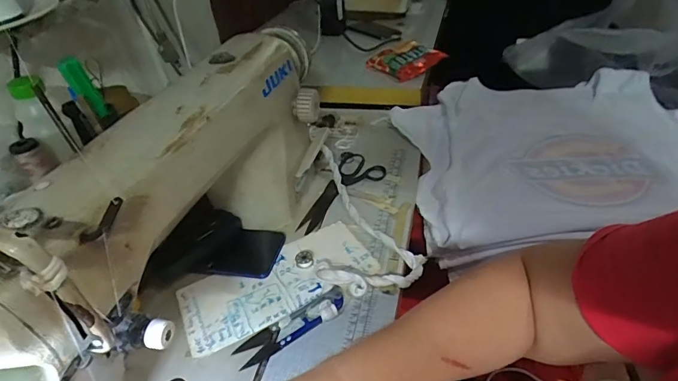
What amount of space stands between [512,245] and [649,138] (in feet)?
1.100

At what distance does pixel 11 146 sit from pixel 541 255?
0.636 m

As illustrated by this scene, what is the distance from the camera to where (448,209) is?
628mm

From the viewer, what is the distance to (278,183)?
51.8cm

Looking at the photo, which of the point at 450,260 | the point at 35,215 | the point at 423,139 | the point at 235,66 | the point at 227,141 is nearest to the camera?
the point at 35,215

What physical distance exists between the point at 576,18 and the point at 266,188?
133.9cm

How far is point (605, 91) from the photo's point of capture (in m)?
0.815

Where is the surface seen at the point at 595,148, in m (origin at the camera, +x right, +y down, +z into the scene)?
(0.422, -0.068, 0.693)

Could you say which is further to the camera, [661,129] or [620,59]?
[620,59]

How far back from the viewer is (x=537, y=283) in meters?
0.339

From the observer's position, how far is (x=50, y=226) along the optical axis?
24.8 centimetres

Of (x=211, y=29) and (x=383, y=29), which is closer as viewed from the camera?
(x=211, y=29)

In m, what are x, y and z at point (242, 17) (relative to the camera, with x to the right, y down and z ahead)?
(-0.279, -0.501, 1.223)

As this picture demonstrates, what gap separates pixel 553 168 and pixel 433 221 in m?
0.227

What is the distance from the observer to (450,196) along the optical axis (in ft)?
2.110

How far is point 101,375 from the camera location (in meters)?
0.283

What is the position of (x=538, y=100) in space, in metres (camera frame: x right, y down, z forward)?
(0.388, -0.174, 0.820)

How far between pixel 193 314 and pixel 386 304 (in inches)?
8.17

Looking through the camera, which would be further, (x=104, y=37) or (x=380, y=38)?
(x=380, y=38)

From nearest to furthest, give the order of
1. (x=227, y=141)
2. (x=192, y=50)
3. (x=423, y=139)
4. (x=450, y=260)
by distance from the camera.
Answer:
(x=227, y=141), (x=450, y=260), (x=423, y=139), (x=192, y=50)

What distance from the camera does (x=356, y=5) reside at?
133.6 centimetres

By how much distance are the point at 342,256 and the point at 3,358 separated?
1.108 ft

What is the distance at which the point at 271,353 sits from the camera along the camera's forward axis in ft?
1.336
